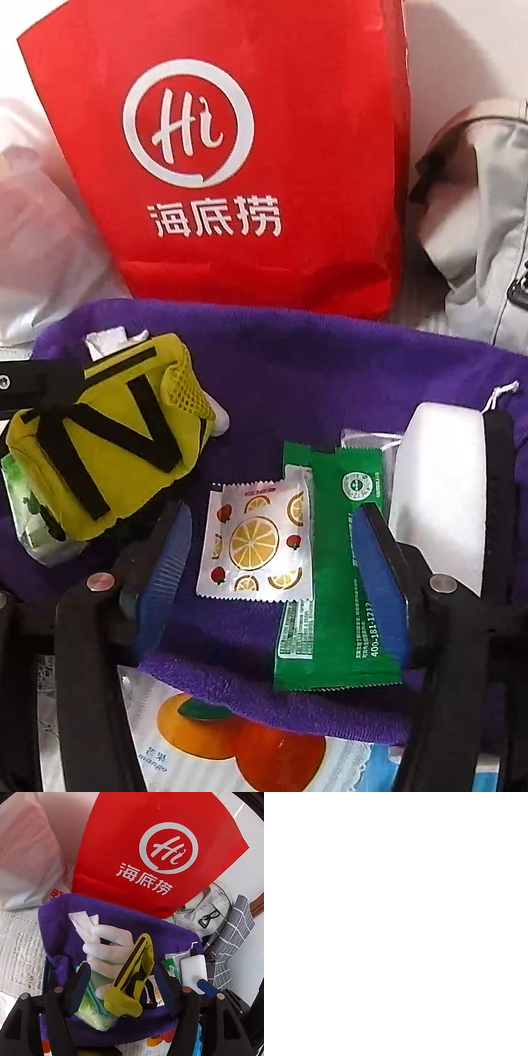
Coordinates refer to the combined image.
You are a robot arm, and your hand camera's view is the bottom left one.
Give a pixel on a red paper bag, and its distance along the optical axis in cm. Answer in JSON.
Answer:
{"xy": [155, 843], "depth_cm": 13.7}

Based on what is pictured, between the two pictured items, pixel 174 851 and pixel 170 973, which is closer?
pixel 174 851

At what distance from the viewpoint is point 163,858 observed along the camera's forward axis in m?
0.157

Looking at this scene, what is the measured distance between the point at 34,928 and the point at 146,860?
199mm

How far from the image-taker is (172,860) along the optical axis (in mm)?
159

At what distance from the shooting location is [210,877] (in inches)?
7.11

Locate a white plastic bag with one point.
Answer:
[12,852]

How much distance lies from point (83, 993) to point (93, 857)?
0.559 ft

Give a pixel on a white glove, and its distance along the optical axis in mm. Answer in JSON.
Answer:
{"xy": [108, 952], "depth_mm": 157}

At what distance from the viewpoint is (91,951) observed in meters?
0.149

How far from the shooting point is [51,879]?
0.162 meters

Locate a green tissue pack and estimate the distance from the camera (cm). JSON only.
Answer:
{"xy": [92, 1017], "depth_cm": 11.0}

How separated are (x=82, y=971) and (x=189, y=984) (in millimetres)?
222

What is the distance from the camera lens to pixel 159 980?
0.329ft

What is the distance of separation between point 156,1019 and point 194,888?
24.9 cm

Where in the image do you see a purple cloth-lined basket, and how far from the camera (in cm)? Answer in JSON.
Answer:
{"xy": [57, 918], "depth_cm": 14.8}

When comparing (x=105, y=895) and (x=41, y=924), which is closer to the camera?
(x=41, y=924)

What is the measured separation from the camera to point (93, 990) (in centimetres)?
11.7

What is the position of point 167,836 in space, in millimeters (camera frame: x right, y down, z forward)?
(48, -113, 127)

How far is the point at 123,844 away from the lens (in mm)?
141

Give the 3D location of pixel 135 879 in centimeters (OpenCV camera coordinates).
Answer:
(0.5, -7.2, 19.2)

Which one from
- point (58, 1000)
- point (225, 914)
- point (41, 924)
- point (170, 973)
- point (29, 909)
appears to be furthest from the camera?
point (225, 914)
